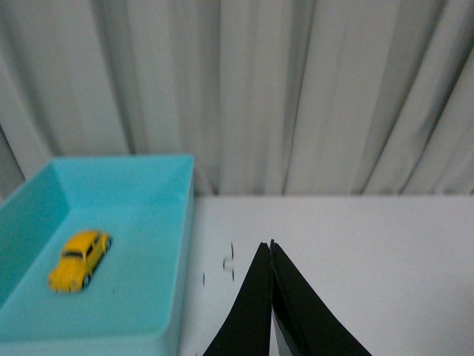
<question>Let's figure out how wide the yellow beetle toy is.
a: 0.02 m
b: 0.05 m</question>
<answer>b: 0.05 m</answer>
<question>How long is the yellow beetle toy in actual size?
a: 0.05 m
b: 0.09 m</question>
<answer>b: 0.09 m</answer>
<question>Estimate how far from the lens the yellow beetle toy is.
a: 1.10 m
b: 0.66 m
c: 0.39 m
d: 1.86 m</question>
<answer>c: 0.39 m</answer>
